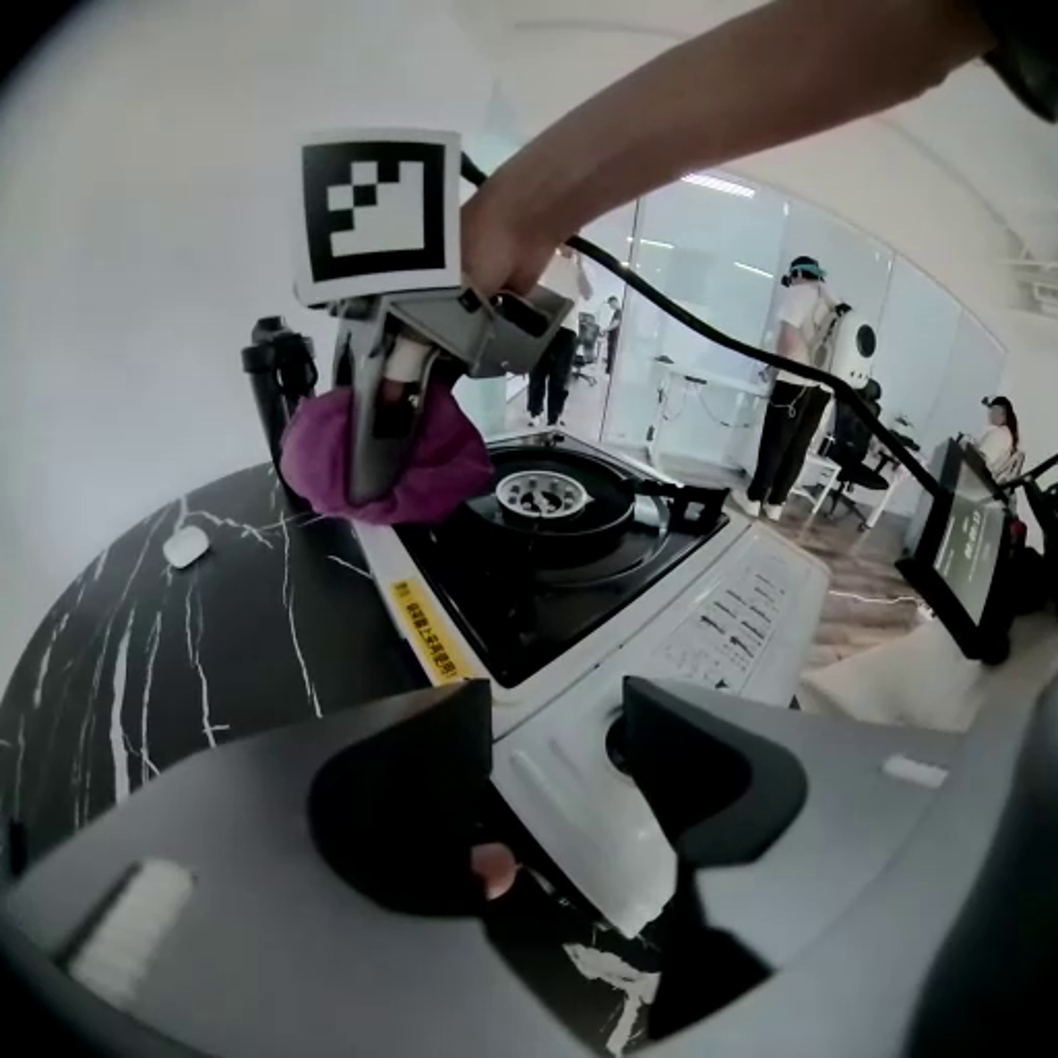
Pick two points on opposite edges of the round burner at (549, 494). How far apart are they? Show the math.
True size ≈ 6.9 cm
Endpoints: (494, 494), (589, 494)
Apparent size = 589 − 494 = 95 px
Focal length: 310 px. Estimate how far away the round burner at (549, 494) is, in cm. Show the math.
Distance = focal length × true size ÷ apparent size = 310 × 6.9 ÷ 95 = 22.5 cm
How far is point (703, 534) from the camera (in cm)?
19.9
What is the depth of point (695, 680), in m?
0.116
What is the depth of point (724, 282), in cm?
200.8
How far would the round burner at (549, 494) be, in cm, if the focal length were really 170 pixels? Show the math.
Distance = focal length × true size ÷ apparent size = 170 × 6.9 ÷ 95 = 12.3 cm
